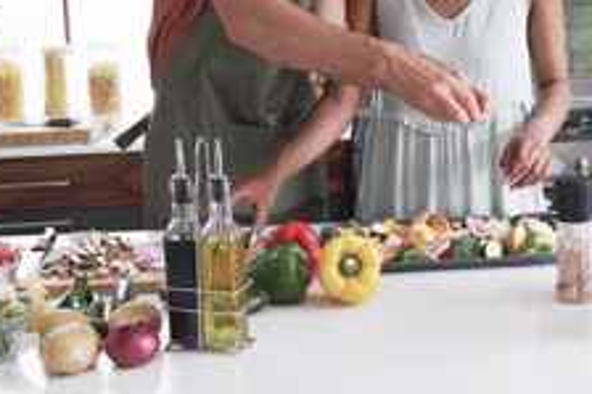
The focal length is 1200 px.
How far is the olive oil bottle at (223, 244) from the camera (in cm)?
161.3
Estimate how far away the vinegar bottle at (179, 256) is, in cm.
163.7
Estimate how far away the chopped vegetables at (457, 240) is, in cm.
196.8
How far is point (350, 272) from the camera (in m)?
1.75
